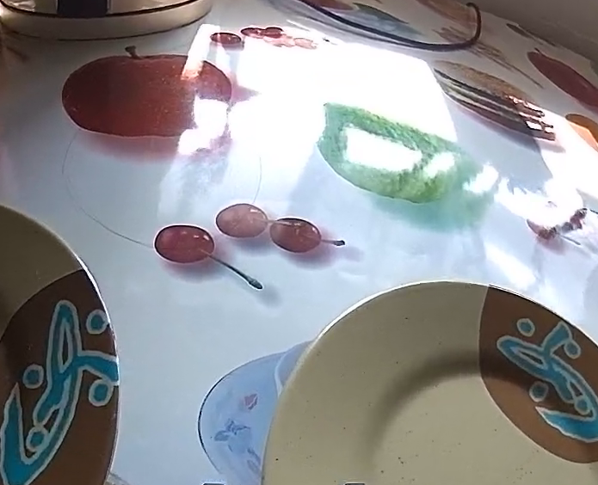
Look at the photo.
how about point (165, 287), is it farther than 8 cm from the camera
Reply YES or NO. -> YES
